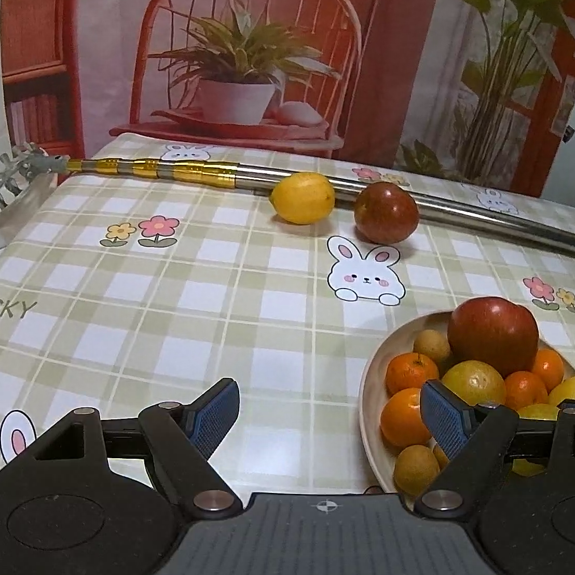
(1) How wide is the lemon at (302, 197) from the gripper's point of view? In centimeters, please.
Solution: I'd estimate 6.5 centimeters.
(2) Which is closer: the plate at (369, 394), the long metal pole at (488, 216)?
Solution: the plate
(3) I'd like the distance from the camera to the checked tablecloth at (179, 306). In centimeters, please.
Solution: Roughly 28.5 centimeters from the viewpoint.
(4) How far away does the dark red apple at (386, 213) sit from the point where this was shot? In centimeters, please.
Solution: That's 36.3 centimeters.
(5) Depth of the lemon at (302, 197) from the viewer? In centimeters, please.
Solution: That's 36.5 centimeters.
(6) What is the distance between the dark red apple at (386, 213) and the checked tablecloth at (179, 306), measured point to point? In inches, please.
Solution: Close to 8.1 inches.
